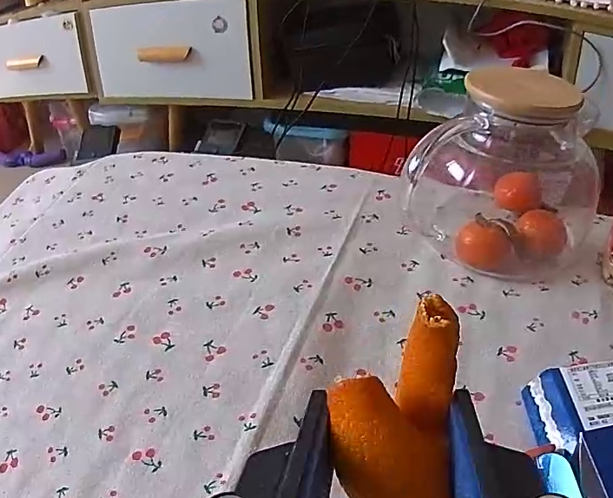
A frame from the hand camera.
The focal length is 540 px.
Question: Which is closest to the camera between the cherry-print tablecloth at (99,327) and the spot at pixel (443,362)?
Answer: spot at pixel (443,362)

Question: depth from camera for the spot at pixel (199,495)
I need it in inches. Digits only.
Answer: 9.7

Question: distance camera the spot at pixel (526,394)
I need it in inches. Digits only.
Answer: 10.9

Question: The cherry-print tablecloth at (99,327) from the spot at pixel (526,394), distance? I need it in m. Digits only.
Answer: 0.278

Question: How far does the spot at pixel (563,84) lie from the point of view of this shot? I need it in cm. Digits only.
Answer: 33.6

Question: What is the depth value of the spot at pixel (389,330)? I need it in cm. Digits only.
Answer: 33.2

